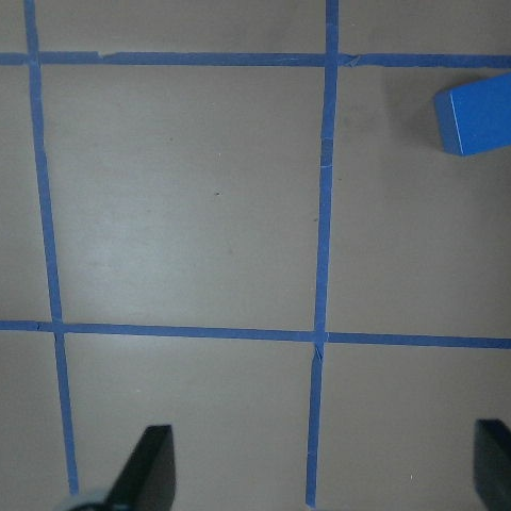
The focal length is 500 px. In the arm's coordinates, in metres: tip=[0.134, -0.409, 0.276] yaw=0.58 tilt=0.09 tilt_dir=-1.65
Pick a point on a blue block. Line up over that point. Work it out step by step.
Blue block: pixel (481, 113)
Going straight down, the gripper lands at: (315, 263)
Error right in the image ≈ 0.120 m
Error up in the image ≈ 0.120 m
Image right, in the arm's axes = (cos(yaw), sin(yaw)) = (cos(0.58), sin(0.58)) = (0.836, 0.548)
Image up, in the arm's axes = (-sin(yaw), cos(yaw)) = (-0.548, 0.836)
Move = error right × image right + error up × image up = 0.120 × (0.836, 0.548) + 0.120 × (-0.548, 0.836) = (0.035, 0.166) m
Target = tip + move = (0.134, -0.409) + (0.035, 0.166) = (0.169, -0.243) m
Length of the move = √(0.035² + 0.166²) = 0.170 m
Lined up already (within 0.02 m)? 0.170 ≥ 0.02, so no
